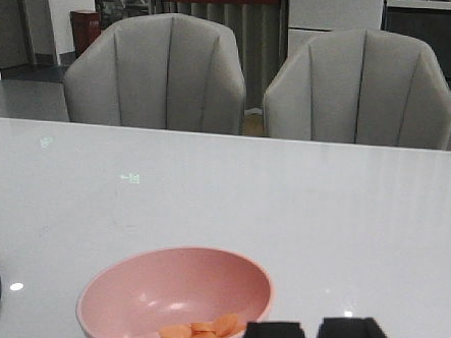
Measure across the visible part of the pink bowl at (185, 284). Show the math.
True size ≈ 12.3 cm
Edges: (77, 318), (266, 318)
Size in the image = 266 − 77 = 189 px
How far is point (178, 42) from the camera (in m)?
1.379
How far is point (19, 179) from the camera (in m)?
0.688
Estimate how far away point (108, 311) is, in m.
0.377
